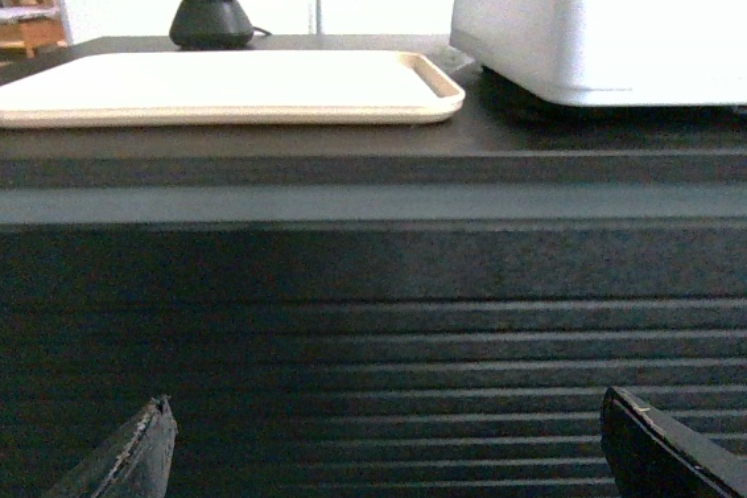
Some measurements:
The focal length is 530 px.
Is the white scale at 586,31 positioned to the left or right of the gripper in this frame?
Right.
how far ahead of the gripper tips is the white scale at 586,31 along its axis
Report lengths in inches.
8.7 in.
